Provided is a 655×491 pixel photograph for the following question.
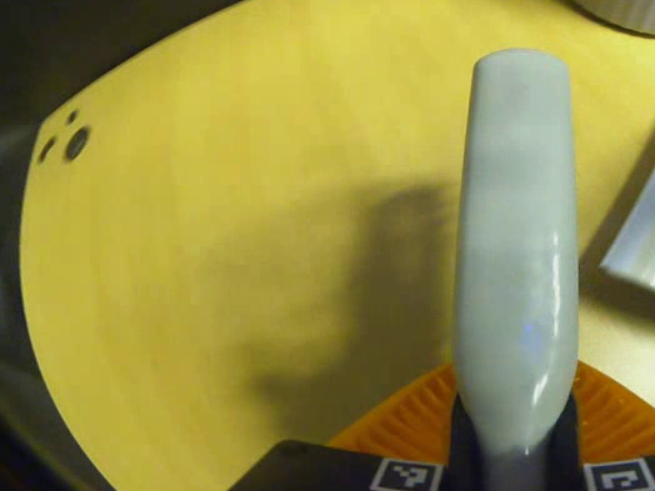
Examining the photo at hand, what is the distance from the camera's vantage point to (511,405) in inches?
3.81

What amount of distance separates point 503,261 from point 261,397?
0.599ft

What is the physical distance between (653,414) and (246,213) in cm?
24.2

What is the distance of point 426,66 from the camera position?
253mm

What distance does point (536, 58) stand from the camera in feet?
0.37

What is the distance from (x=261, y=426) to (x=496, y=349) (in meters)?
0.18

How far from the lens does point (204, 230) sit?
270mm

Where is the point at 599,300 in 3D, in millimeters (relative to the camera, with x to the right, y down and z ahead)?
(137, 39, 173)

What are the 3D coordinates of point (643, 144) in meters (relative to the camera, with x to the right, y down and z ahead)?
(0.193, -0.069, 0.183)

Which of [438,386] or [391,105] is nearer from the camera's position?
[438,386]

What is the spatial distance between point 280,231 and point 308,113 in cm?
9.6

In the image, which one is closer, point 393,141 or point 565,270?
point 565,270

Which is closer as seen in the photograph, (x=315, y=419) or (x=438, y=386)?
(x=438, y=386)

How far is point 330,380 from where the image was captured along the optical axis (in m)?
0.21

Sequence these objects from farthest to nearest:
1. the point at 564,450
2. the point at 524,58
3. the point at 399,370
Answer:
the point at 399,370 > the point at 524,58 > the point at 564,450

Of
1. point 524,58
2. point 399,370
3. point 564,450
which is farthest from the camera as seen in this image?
point 399,370

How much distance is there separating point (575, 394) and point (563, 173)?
83mm

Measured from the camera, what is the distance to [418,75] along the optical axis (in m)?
0.25

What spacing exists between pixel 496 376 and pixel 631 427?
4.3 centimetres

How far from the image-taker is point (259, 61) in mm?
311

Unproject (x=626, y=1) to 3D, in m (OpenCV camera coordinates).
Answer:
(0.211, -0.216, 0.187)

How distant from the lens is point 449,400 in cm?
11.8

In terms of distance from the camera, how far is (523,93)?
11.3cm
